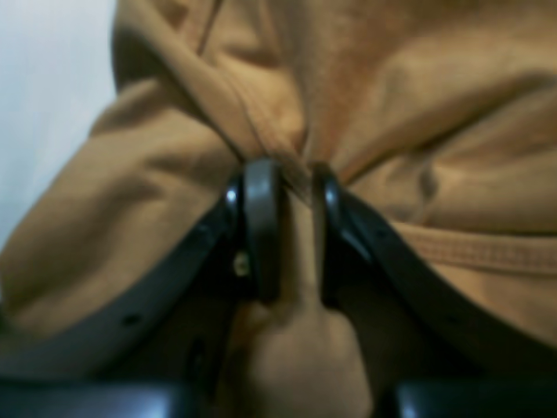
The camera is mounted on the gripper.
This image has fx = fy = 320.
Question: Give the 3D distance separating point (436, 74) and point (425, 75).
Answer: 4 millimeters

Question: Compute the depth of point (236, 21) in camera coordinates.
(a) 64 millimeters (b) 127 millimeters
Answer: (b)

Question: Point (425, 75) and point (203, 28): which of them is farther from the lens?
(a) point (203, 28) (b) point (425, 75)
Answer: (a)

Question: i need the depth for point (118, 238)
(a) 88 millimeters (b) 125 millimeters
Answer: (b)

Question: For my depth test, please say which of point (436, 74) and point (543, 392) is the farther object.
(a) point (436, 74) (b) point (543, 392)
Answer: (a)

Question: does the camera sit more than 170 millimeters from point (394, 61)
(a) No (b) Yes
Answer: (a)

